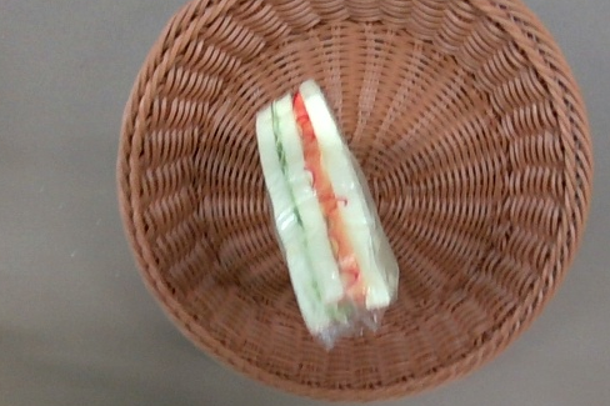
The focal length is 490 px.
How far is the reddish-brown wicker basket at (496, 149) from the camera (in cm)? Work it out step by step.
True size ≈ 28.7 cm
Edge pixels: (119, 181), (590, 181)
Size in pixels = 590 − 119 = 471 px
Distance = focal length × true size / size in pixels = 490 × 28.7 / 471 = 29.9 cm
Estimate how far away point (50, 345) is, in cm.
41.0
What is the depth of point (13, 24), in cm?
31.6
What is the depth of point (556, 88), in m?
0.267
